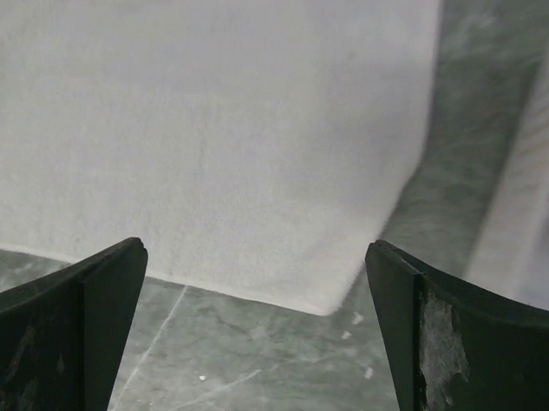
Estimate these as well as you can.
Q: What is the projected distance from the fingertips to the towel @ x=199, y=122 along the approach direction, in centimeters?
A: 16.9 cm forward.
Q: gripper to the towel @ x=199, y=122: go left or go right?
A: Left.
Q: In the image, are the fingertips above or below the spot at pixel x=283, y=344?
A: Above.
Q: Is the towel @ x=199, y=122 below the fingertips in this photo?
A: No.
